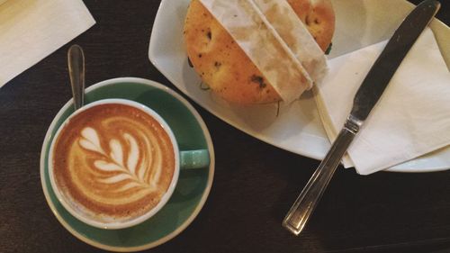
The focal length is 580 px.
* **the green saucer width (centimetres):** 14.5
* **the knife handle at (320,179) measured length (centimetres):** 10.9
* **object width the coffee cup at (117,164) (centimetres):** 9.9
* **Euclidean distance the knife handle at (320,179) to the coffee cup at (117,164) (centimetres):** 16.9
* **the metal teaspoon z-depth (centimetres):** 49.5
